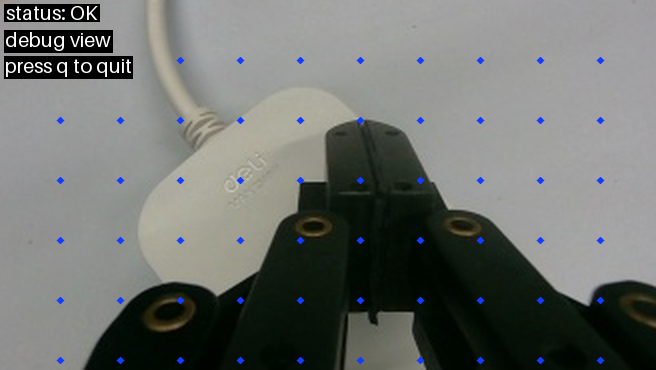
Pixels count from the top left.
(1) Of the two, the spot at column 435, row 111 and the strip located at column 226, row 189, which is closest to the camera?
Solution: The strip located at column 226, row 189 is closest.
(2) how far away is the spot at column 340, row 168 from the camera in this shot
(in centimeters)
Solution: That's 9.1 centimetres.
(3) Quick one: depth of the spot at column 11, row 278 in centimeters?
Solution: Roughly 14.4 centimetres.
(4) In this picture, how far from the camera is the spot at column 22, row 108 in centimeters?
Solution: Somewhere near 16.5 centimetres.
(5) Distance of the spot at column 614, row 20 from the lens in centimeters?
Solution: Around 17.1 centimetres.
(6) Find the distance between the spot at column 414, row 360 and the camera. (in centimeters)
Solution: About 9.2 centimetres from the camera.
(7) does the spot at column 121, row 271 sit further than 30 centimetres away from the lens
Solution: No
